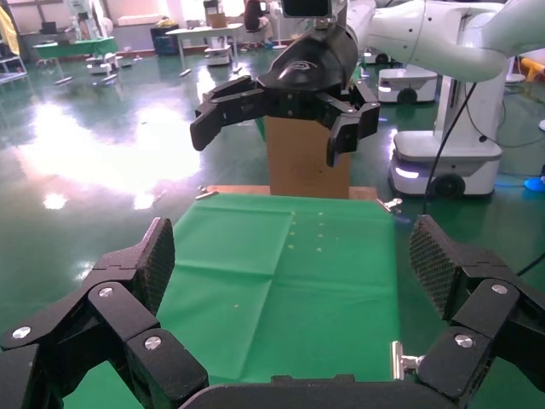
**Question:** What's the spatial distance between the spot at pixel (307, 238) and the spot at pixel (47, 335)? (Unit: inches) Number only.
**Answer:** 34.8

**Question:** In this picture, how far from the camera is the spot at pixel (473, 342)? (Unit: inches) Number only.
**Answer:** 3.3

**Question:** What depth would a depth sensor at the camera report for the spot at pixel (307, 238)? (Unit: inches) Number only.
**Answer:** 37.8

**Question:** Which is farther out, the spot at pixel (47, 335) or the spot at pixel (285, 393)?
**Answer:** spot at pixel (47, 335)

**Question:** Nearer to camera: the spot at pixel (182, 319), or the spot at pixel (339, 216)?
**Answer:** spot at pixel (182, 319)

